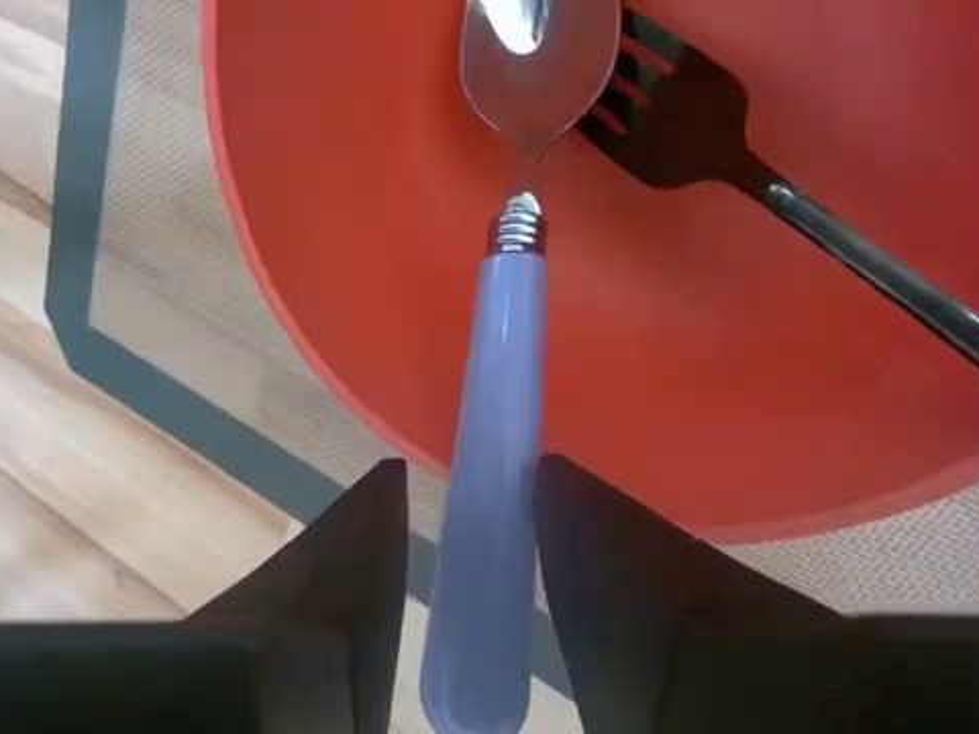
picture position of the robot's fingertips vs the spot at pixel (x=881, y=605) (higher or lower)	Higher.
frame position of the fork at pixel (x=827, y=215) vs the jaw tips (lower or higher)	Higher.
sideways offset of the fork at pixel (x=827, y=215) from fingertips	Right: 0.054 m.
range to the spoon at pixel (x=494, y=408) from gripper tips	0.013 m.
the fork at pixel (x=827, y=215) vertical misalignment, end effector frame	Up: 0.043 m.
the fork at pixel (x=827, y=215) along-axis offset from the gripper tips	0.008 m.
